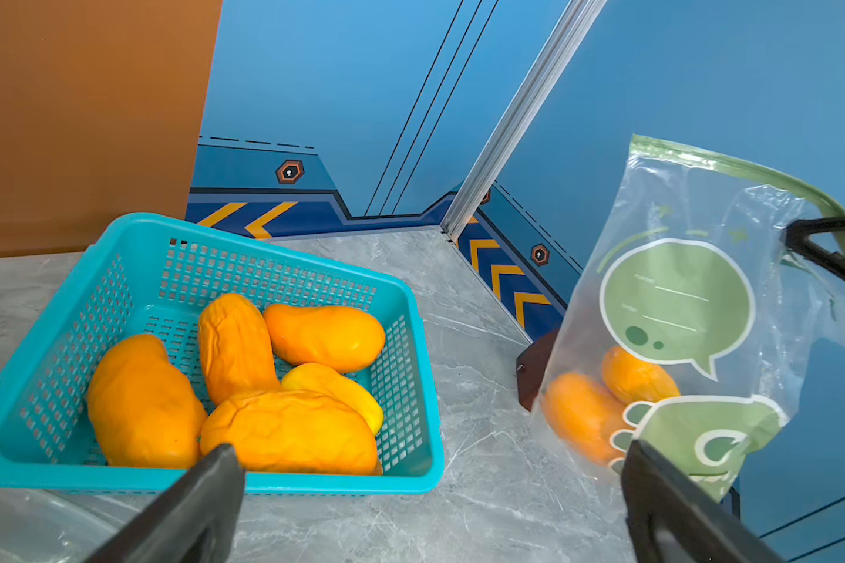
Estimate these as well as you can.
Prompt: what is distance of the bag located at x=676, y=309 to the camera
1) 709 millimetres 2) 1057 millimetres 3) 319 millimetres 4) 476 millimetres
Response: 3

Prompt: In which direction and by how much should the end effector translate sideways to align with the bag located at x=676, y=309?
1) left: 197 millimetres 2) right: 197 millimetres
Response: 2

